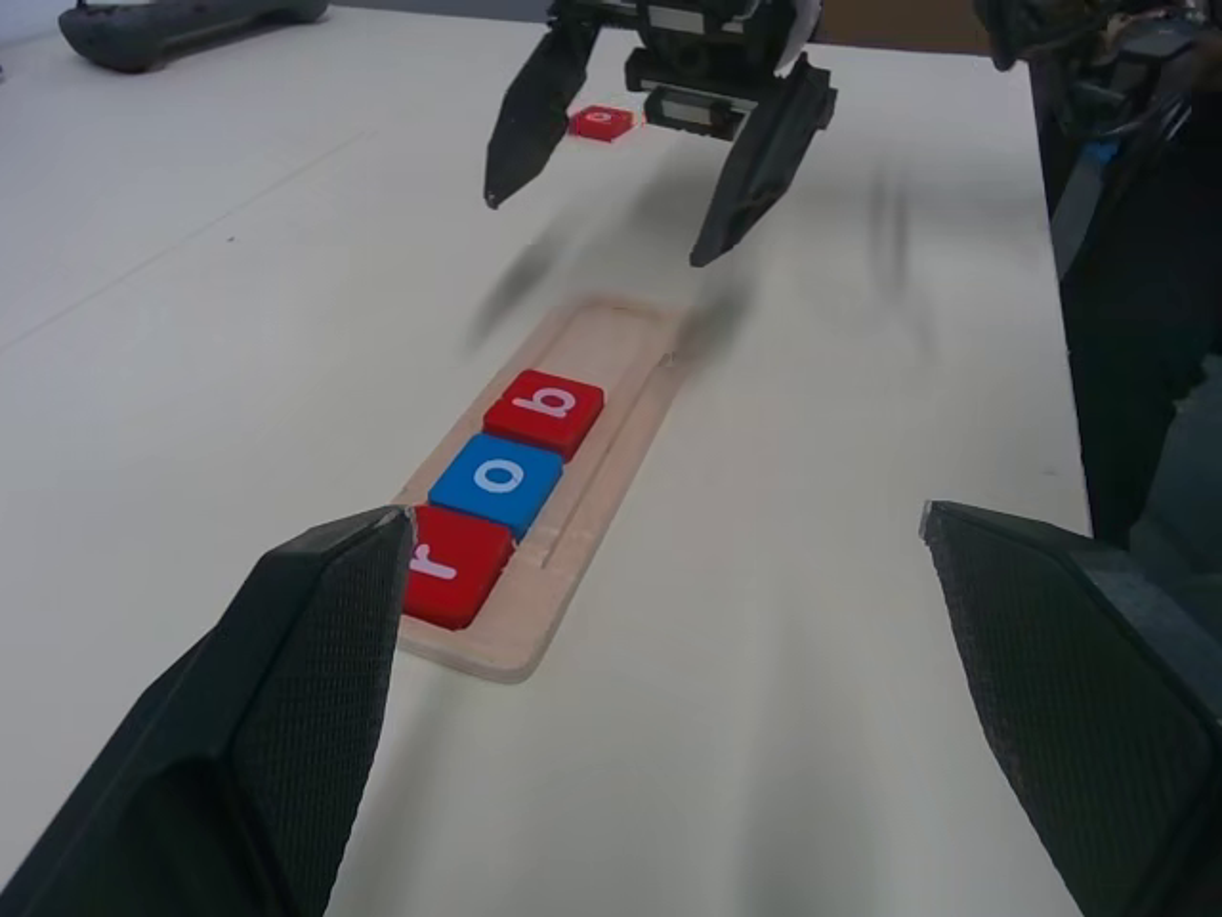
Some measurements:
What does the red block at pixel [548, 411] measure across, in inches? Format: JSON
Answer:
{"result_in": 1.2}
